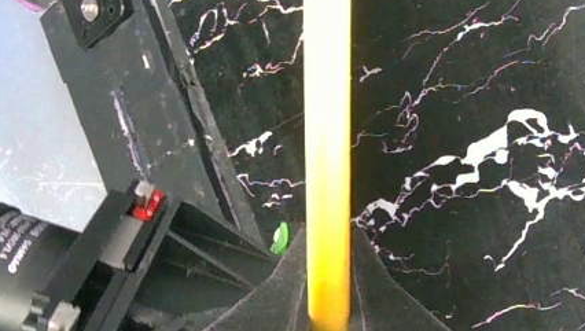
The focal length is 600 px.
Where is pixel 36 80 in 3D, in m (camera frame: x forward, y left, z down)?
(0.568, 0.235, -0.079)

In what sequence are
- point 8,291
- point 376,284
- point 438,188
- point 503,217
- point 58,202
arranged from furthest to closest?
point 58,202, point 438,188, point 503,217, point 8,291, point 376,284

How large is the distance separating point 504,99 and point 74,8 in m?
0.368

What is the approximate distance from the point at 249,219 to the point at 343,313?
0.349 m

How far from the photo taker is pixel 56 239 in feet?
0.772

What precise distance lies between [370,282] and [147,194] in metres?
0.171

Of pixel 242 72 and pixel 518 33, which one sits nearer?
pixel 518 33

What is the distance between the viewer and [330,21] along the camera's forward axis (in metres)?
0.079

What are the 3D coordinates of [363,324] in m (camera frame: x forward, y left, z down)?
(0.085, -0.010, 0.023)

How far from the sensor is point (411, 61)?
1.100 feet

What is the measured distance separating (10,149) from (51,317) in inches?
18.93

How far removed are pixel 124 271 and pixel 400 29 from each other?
20.2cm

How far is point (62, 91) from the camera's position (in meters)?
0.545

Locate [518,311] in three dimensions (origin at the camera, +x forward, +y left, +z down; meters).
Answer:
(0.320, -0.125, 0.081)

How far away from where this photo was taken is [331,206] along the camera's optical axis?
8.4 centimetres

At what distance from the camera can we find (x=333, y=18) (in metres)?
0.079

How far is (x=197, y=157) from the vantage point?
45.7 cm

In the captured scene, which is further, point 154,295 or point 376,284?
point 154,295

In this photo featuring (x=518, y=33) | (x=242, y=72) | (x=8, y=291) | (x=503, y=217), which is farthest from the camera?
(x=242, y=72)

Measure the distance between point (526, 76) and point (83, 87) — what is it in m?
0.377

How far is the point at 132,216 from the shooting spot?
0.828 ft

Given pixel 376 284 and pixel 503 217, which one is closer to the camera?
pixel 376 284

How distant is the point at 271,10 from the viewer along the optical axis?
15.39 inches
